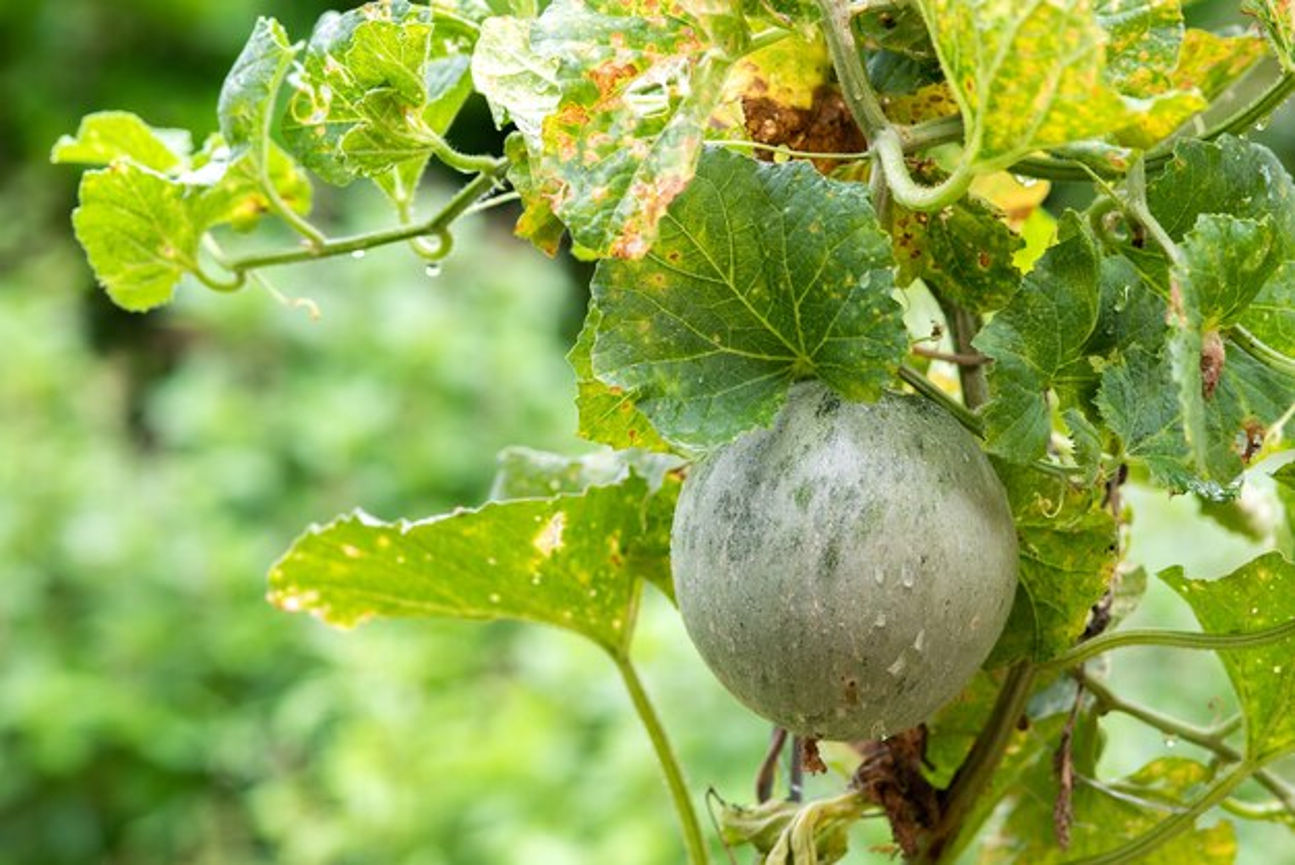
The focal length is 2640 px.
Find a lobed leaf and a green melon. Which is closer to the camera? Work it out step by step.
Lobed leaf: at (497, 555), depth ~ 113.9 cm
Green melon: at (845, 561), depth ~ 90.4 cm
Comparison: 90.4 < 113.9
Answer: green melon
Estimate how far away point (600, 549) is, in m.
1.14
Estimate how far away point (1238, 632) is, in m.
1.05
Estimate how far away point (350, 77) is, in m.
0.99
